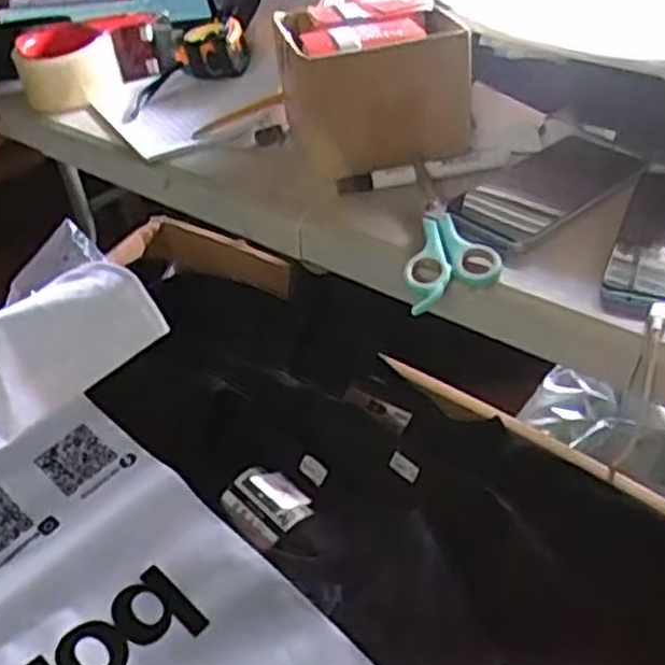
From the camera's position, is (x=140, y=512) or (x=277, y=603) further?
(x=140, y=512)

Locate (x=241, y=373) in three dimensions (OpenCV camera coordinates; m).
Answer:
(-0.060, 0.027, 0.530)

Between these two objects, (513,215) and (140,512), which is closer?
(140,512)

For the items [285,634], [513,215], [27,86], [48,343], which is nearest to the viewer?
[285,634]

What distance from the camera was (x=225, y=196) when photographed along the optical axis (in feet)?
2.174

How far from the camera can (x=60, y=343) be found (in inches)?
21.04

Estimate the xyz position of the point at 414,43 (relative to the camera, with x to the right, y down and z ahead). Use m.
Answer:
(0.063, -0.219, 0.609)

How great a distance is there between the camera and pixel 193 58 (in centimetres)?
86.3

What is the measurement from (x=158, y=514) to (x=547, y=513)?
0.730ft

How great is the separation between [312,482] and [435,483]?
7.6 centimetres

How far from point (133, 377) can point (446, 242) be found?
0.751 ft

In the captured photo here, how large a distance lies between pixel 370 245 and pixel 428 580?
9.82 inches

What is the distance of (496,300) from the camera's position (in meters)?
0.520

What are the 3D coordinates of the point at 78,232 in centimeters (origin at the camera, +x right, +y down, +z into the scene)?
(-37.4, -14.6, 119.8)

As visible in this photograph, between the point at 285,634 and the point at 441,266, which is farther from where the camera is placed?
the point at 441,266

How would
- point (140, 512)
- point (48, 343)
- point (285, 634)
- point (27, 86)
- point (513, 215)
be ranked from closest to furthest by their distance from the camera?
point (285, 634) → point (140, 512) → point (48, 343) → point (513, 215) → point (27, 86)

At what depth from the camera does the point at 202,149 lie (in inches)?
28.78

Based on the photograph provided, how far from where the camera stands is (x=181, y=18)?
972mm

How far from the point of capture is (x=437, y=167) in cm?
63.5

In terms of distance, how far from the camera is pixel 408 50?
0.611 metres

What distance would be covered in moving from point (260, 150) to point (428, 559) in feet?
1.377

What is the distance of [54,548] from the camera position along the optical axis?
1.521 ft

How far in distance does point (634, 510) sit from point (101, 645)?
303 millimetres
